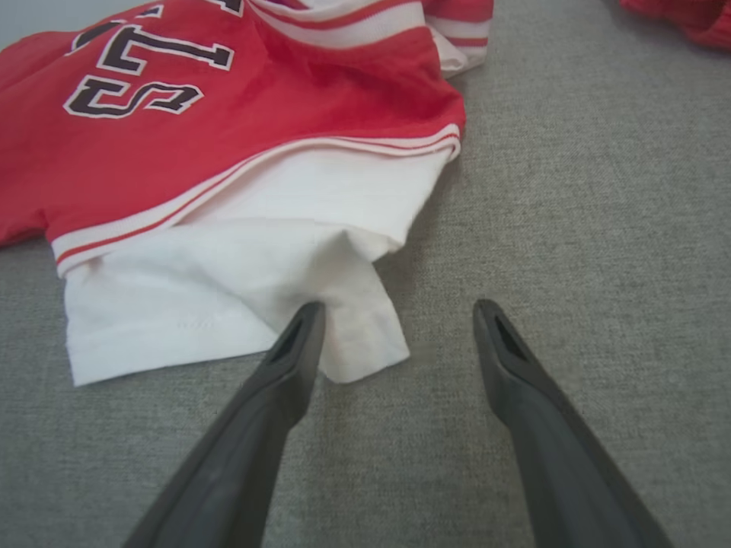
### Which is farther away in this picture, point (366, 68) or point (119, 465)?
point (366, 68)

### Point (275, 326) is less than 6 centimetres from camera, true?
no

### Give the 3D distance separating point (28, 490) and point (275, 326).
roughly 8.8 centimetres

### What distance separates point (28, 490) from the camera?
roughly 11.8 centimetres

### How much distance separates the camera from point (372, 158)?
roughly 13.8 centimetres

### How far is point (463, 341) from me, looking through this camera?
roughly 11.1 centimetres

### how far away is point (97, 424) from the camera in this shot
roughly 12.3 centimetres

